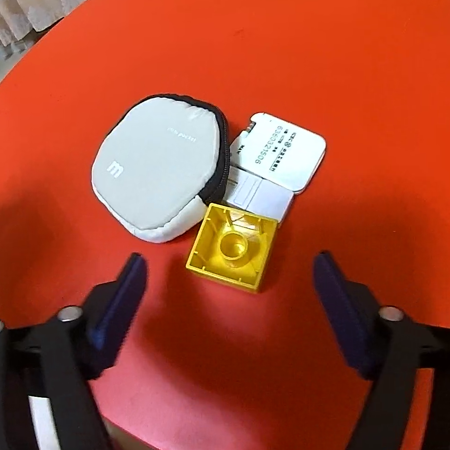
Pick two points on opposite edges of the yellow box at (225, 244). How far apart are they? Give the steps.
Physical size ≈ 3.1 cm
Opposite edges: (196, 236), (268, 257)
Apparent size = √((268 − 196)² + (257 − 236)²) = 75 px
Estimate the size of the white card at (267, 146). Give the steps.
Physical size ≈ 4.7 cm
Opposite edges: (240, 134), (316, 168)
Apparent size = √((316 − 240)² + (168 − 134)²) = 83 px
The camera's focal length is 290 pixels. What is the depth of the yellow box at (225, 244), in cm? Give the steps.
Distance = focal length × physical size / apparent size = 290 × 3.1 / 75 = 12.0 cm
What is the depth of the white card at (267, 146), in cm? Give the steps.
Distance = focal length × physical size / apparent size = 290 × 4.7 / 83 = 16.4 cm
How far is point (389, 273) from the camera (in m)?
0.120
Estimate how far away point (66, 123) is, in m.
0.205
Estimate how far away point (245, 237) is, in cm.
12.1
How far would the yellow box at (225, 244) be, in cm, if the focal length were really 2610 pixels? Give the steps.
Distance = focal length × physical size / apparent size = 2610 × 3.1 / 75 = 107.9 cm
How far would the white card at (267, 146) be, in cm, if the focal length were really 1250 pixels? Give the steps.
Distance = focal length × physical size / apparent size = 1250 × 4.7 / 83 = 70.8 cm
